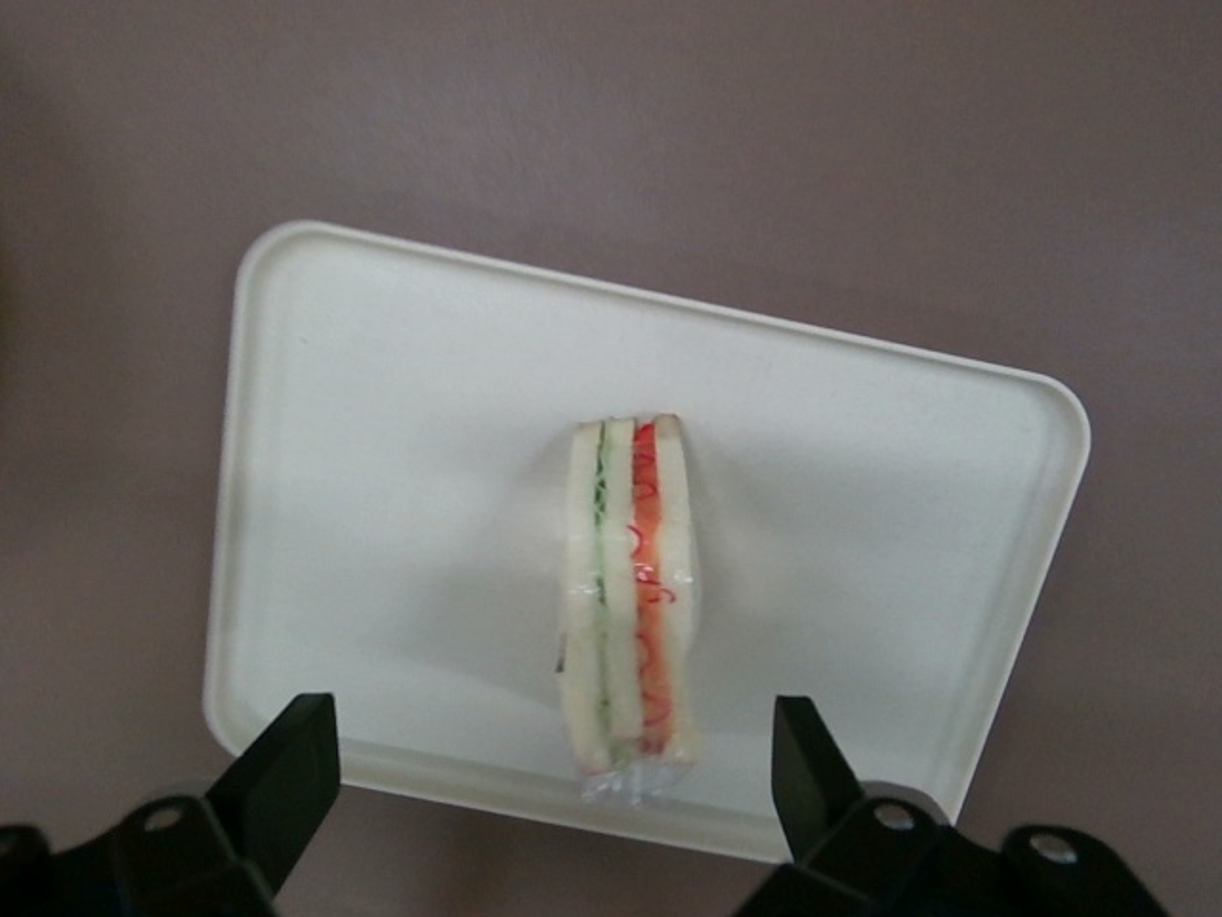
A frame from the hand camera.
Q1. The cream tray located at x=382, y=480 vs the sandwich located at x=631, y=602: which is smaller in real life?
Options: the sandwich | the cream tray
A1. the sandwich

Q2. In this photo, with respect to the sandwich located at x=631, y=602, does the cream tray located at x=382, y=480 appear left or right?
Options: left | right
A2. left

